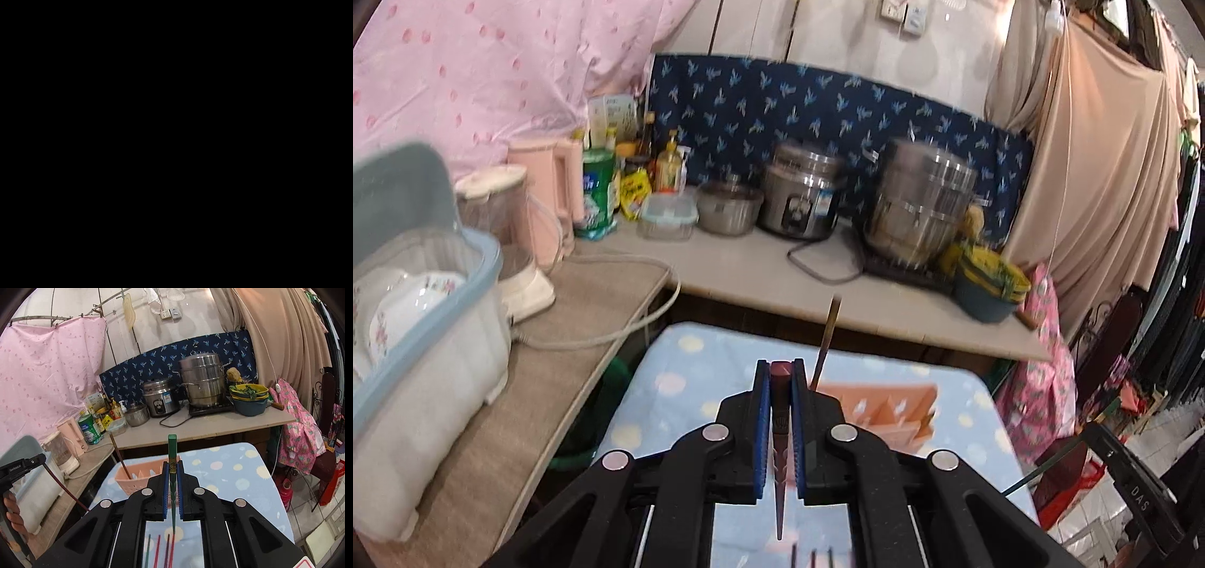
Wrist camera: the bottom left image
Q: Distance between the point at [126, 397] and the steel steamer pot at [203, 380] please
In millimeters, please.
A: 849 mm.
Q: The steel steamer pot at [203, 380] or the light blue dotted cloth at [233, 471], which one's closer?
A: The light blue dotted cloth.
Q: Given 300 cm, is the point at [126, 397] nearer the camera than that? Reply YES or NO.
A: YES.
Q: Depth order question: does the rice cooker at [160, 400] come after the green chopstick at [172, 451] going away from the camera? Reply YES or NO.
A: YES.
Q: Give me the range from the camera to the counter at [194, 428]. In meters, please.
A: 0.71 m.
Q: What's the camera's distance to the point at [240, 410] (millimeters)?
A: 695 mm.
